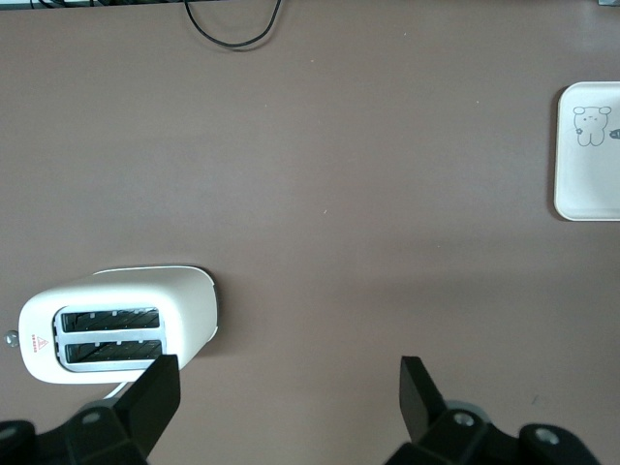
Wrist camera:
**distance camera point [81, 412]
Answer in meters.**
0.108

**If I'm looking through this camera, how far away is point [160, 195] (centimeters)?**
62.8

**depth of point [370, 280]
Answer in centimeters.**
62.9

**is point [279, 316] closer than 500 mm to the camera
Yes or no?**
No

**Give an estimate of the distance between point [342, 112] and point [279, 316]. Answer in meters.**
0.354

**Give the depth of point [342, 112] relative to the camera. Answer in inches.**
24.1

